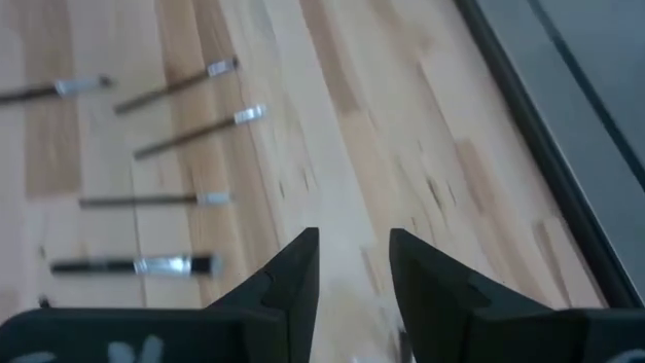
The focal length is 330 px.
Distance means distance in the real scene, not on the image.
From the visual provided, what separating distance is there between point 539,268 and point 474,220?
0.276 ft

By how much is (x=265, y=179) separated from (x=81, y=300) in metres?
0.19

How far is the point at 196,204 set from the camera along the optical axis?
1.039ft

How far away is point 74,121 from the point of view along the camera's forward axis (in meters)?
0.33

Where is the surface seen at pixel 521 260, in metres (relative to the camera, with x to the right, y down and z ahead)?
(0.211, 0.084, 0.351)

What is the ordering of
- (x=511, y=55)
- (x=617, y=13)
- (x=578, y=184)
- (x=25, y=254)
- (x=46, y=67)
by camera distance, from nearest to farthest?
(x=25, y=254) < (x=46, y=67) < (x=578, y=184) < (x=511, y=55) < (x=617, y=13)

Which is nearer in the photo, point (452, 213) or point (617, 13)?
point (452, 213)

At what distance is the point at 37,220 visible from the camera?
0.949ft

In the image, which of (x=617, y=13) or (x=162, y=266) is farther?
(x=617, y=13)

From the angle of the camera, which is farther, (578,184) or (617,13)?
(617,13)

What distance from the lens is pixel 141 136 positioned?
33.1cm

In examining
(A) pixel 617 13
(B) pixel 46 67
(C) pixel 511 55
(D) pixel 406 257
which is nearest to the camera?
(D) pixel 406 257

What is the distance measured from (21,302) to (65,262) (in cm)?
4.0

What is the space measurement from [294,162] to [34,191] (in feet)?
0.78

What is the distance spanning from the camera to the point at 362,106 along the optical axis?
0.39 m

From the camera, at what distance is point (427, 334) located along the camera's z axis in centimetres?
7.6

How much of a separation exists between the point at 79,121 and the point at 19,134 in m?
0.05

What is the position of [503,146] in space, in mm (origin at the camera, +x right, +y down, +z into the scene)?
(218, -42, 399)

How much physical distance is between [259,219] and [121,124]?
16.9 cm

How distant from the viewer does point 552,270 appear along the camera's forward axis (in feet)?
1.16

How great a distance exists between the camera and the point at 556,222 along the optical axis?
374 millimetres

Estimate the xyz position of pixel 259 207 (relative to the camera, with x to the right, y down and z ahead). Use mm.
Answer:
(-61, 25, 325)

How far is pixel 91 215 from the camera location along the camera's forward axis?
29.8cm
